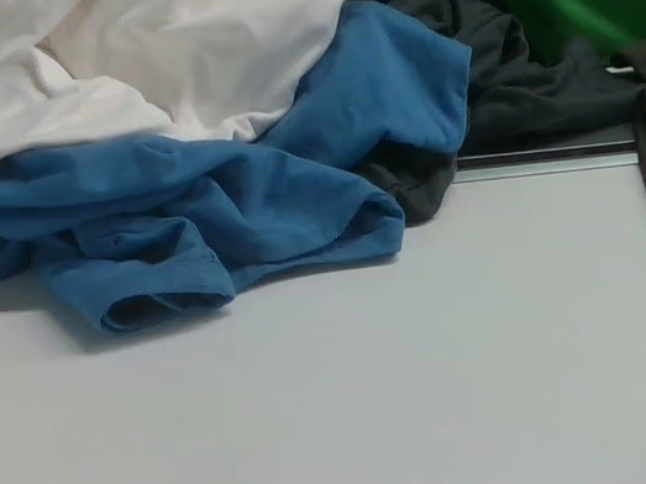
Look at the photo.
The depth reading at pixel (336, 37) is 55.2 cm.
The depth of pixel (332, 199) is 49.5 cm.
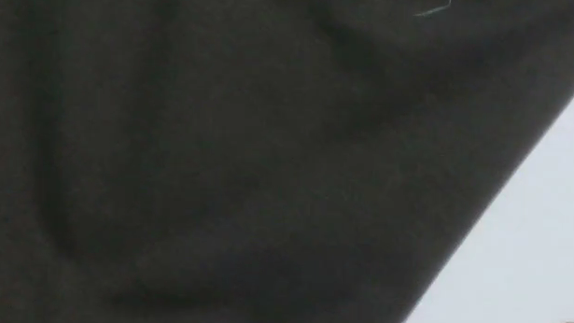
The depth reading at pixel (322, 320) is 22.7 cm.
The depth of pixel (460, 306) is 23.0 cm.
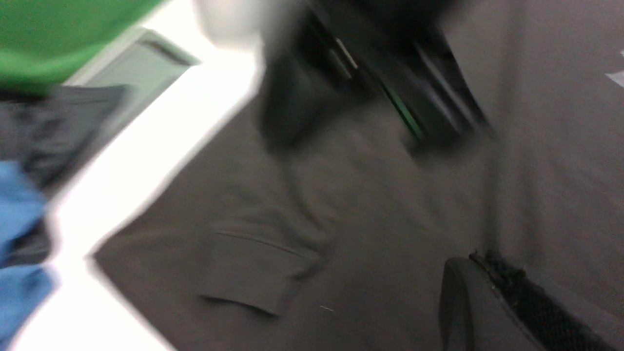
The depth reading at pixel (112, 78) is 51.9 cm.
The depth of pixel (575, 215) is 38.5 cm.
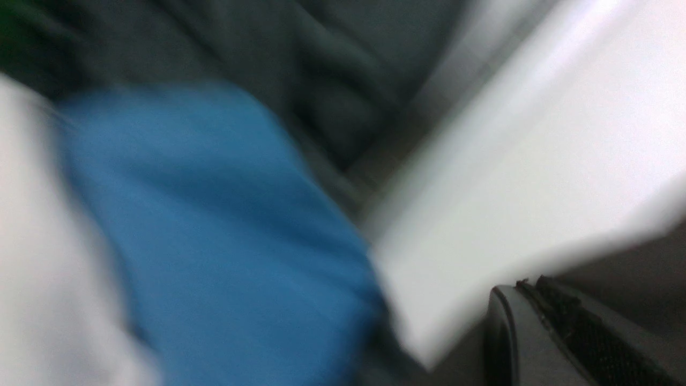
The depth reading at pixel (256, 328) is 14.2 cm.
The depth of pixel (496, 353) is 10.6 cm.
